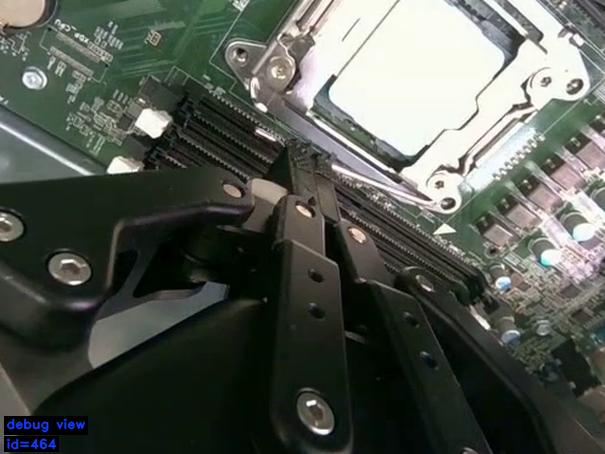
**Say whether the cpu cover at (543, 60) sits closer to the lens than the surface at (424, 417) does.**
No.

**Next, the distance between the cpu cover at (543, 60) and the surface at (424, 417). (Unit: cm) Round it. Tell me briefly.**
Looks like 12 cm.

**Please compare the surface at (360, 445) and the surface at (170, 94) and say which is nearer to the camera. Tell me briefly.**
The surface at (360, 445).

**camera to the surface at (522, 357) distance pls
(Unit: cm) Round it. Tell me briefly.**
Estimated at 24 cm.

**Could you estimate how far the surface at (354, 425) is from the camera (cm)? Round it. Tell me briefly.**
7 cm or so.

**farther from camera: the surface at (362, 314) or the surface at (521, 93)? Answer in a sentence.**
The farther one is the surface at (521, 93).

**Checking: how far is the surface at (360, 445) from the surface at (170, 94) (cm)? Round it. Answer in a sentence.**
My estimate is 11 cm.

